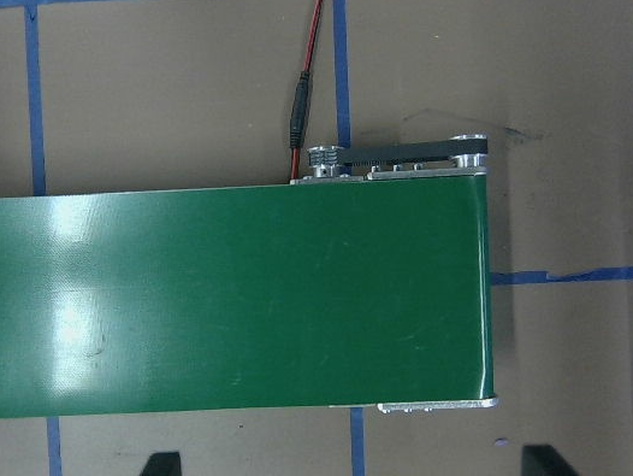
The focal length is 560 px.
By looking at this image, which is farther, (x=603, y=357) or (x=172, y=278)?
(x=603, y=357)

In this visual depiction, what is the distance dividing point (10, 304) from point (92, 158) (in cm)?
12.9

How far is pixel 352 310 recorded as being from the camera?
1.231ft

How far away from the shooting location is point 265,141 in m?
0.438

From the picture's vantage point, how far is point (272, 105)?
438 mm

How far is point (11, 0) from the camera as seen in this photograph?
0.437 m

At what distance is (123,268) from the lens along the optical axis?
0.374 metres

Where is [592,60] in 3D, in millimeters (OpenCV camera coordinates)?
(215, -138, 438)

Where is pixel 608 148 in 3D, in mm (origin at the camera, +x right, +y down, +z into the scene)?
(228, -70, 439)

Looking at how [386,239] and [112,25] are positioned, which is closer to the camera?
[386,239]

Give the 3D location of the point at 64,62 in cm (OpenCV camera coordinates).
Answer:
(-19.8, -13.8, 43.7)

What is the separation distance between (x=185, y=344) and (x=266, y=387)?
0.062m

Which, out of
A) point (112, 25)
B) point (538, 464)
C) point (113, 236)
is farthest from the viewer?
point (112, 25)

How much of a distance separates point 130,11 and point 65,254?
0.657 ft

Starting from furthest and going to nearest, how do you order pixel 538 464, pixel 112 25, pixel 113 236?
pixel 112 25
pixel 113 236
pixel 538 464

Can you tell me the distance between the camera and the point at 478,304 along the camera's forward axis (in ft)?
1.233

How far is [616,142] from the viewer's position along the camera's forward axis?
43.9 cm

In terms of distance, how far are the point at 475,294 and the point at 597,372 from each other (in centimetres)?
15.0

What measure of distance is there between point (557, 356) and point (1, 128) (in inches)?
18.71

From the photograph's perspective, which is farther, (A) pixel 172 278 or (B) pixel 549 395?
(B) pixel 549 395

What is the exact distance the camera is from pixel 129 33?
437 mm

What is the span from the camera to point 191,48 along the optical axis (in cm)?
43.7

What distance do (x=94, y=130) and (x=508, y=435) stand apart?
1.338ft
